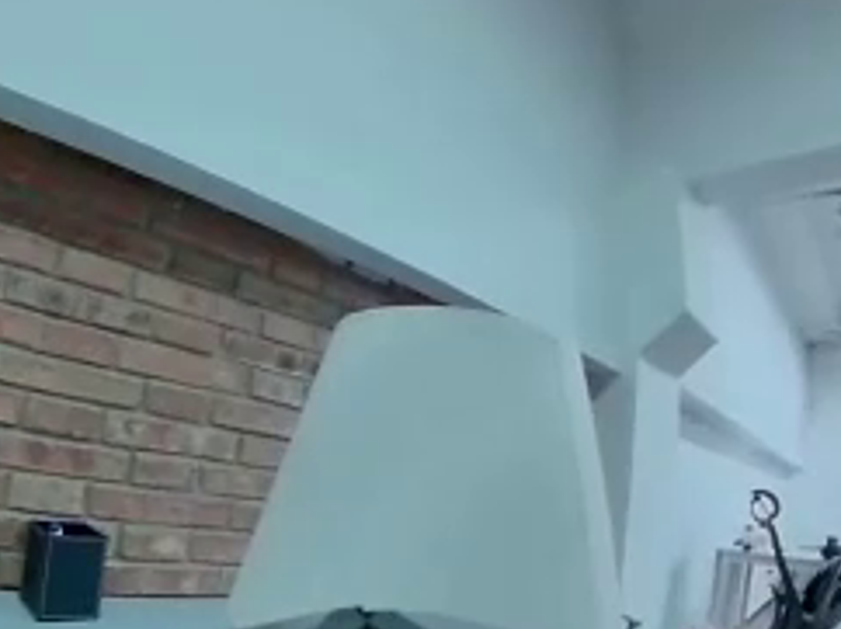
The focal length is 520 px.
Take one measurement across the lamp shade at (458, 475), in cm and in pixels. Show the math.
Physical size ≈ 15.5 cm
Opposite edges: (284, 461), (602, 487)
Apparent size = √((602 − 284)² + (487 − 461)²) = 319 px
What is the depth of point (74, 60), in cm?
65.0
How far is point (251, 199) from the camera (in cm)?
85.8
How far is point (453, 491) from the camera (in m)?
0.217
